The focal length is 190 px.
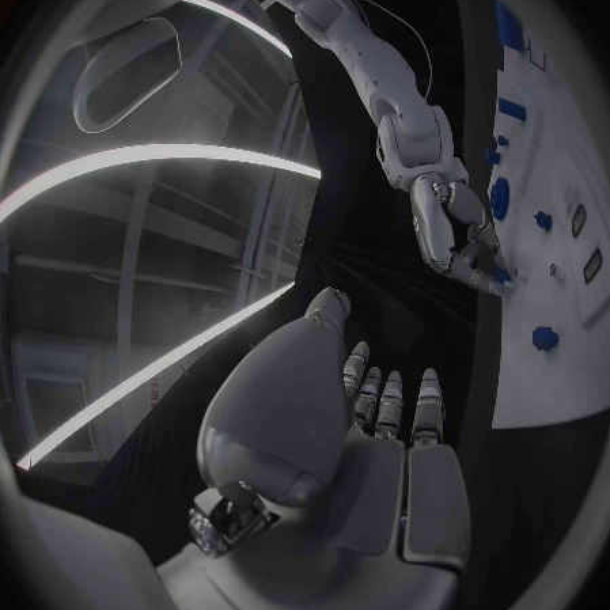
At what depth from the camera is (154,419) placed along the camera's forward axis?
2.147 feet

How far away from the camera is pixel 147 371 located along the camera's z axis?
1.09 m

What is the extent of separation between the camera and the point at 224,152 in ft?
4.00

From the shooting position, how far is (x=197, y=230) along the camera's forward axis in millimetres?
1958

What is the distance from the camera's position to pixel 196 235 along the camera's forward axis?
6.415 feet
